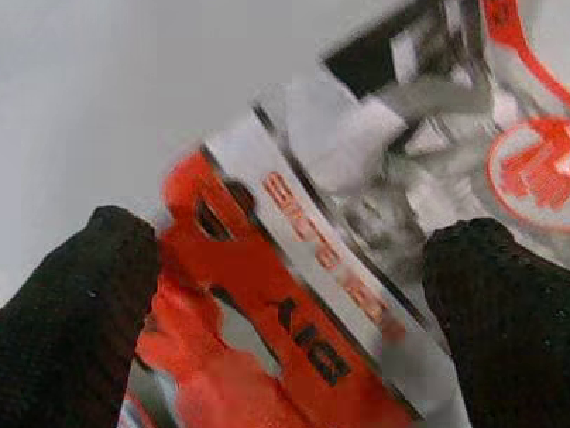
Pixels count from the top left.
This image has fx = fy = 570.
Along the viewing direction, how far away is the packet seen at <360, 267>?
Looks like 0.112 m.
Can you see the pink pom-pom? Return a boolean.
False
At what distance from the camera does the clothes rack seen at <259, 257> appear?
I don't see any clothes rack in this image.
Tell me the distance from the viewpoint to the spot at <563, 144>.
It's about 0.122 m away.
